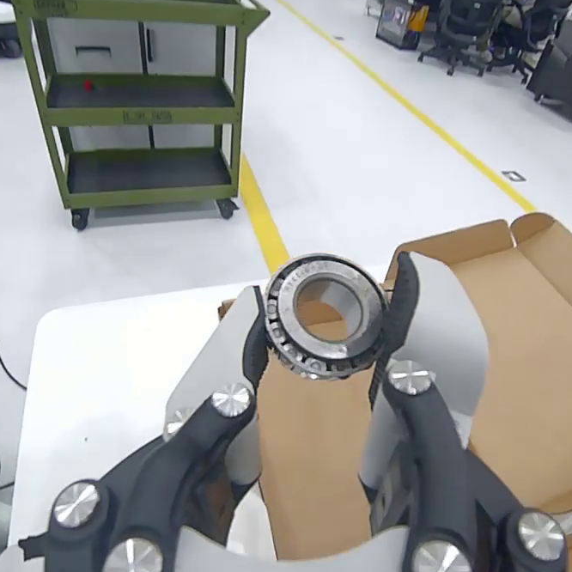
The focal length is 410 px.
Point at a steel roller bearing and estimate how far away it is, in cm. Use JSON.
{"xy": [337, 282], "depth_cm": 12.1}
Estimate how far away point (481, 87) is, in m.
3.464
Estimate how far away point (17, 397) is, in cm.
104.4
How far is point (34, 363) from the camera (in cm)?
49.0
